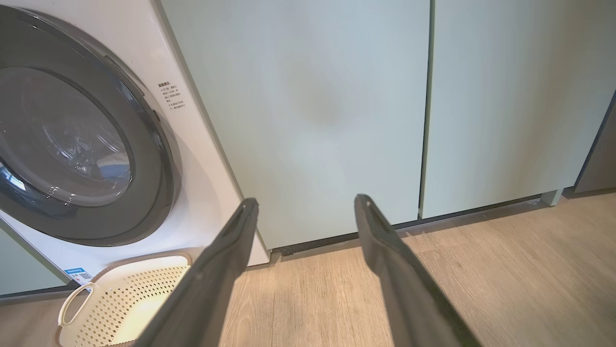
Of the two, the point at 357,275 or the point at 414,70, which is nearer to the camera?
the point at 414,70

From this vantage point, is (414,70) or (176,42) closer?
(176,42)

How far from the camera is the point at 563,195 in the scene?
0.693 m

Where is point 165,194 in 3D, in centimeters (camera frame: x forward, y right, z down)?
(47.1, -28.6, 4.4)

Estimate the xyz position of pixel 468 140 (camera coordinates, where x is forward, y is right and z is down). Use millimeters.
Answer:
(508, 352, -71)

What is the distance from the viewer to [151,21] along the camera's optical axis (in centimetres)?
34.9

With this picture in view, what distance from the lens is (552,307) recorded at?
45.7 centimetres

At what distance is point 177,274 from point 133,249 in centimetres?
13.3

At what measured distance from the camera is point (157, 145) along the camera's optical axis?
418 millimetres

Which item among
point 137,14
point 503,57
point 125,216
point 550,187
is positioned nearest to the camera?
point 137,14

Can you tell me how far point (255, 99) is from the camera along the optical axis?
429 millimetres

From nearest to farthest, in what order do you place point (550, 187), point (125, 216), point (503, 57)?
point (503, 57), point (125, 216), point (550, 187)

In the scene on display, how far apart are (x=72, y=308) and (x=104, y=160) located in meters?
0.386

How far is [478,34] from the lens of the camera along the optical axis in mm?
396

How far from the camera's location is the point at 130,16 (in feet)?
1.122

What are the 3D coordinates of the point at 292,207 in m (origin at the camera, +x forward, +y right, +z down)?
(0.569, -0.035, 0.084)

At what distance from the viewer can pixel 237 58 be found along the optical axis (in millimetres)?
389

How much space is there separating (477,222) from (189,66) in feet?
2.698

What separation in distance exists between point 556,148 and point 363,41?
1.787ft

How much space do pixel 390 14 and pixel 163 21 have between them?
0.359 metres

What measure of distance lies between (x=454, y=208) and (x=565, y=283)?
27.3cm

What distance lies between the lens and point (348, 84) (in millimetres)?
429

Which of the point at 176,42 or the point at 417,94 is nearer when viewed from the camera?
the point at 176,42
